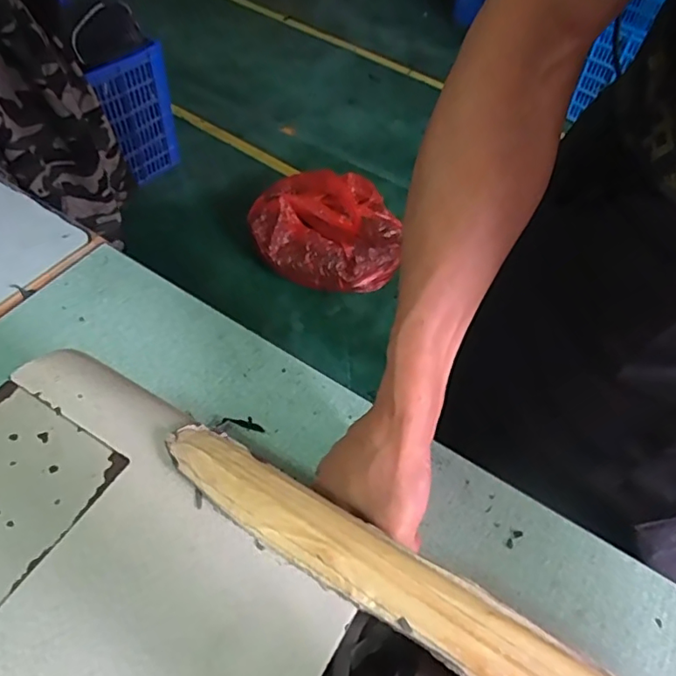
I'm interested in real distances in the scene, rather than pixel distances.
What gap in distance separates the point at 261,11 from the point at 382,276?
5.039ft

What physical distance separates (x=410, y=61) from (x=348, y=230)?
3.677 ft

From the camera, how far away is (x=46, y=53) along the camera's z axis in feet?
2.261

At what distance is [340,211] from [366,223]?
8.6cm

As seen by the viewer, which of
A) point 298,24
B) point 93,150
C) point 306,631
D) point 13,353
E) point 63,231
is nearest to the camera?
point 306,631

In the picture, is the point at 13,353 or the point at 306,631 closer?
the point at 306,631

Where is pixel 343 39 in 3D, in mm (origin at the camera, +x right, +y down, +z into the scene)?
(23, -1210, 2228)

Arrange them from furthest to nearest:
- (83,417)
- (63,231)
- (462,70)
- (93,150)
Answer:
(93,150), (63,231), (462,70), (83,417)

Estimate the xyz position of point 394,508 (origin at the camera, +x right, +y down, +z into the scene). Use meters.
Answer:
(0.034, 0.103, 0.331)

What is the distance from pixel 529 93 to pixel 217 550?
0.292m

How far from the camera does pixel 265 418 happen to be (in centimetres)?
45.4

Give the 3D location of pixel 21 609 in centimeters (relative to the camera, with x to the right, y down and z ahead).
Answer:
(-13.5, 11.6, 23.5)

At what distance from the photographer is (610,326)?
430mm

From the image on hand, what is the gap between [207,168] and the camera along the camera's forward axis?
1771 millimetres

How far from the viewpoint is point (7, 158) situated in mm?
687

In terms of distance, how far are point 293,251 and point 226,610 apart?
4.232 feet

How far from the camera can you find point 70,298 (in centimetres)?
51.5

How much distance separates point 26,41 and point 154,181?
1.089m

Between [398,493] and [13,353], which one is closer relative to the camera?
[398,493]

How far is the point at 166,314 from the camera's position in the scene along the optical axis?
51.2 centimetres

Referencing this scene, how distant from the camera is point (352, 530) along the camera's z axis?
0.269m

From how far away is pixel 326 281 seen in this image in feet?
4.881

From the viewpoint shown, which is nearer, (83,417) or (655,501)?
(83,417)
